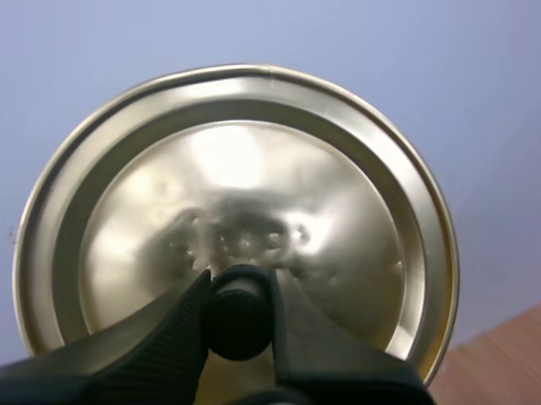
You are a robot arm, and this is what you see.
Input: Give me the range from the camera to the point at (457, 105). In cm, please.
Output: It's roughly 34.7 centimetres from the lens.
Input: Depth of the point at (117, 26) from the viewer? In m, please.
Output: Close to 0.276 metres.
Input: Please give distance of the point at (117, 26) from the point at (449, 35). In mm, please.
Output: Roughly 300 millimetres in a straight line.
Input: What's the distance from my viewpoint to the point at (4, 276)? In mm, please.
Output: I'd estimate 329 millimetres.
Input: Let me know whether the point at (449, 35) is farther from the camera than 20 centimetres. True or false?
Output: True
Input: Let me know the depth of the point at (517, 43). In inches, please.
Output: That's 13.0 inches.
